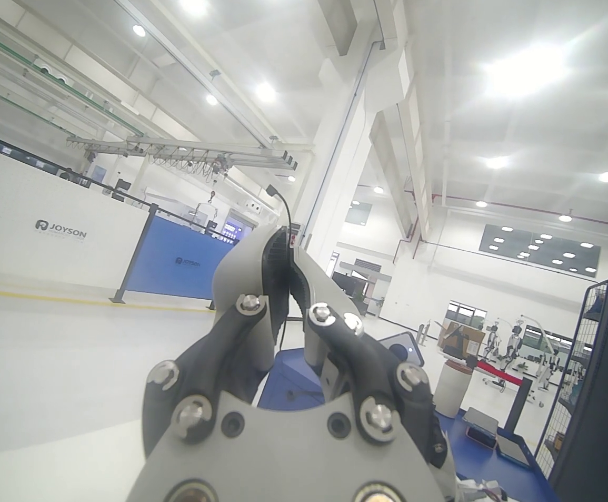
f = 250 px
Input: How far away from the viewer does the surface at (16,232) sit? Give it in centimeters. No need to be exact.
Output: 186 centimeters.
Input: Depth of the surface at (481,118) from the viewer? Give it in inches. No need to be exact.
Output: 198 inches.
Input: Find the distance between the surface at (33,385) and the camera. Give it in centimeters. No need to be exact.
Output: 117 centimeters.
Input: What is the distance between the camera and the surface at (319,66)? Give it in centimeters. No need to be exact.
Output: 453 centimeters.
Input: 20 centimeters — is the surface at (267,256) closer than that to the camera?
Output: Yes.
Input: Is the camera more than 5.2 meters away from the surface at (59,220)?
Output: No.
